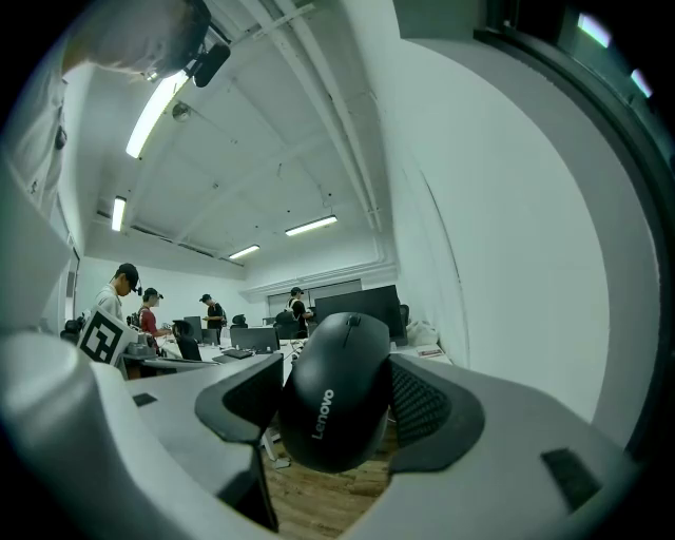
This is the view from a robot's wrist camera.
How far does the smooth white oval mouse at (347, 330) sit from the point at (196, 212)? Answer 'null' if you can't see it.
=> null
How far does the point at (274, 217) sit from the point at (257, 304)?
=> Close to 3.10 m.
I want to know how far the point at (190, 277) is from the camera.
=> Its depth is about 3.53 m.
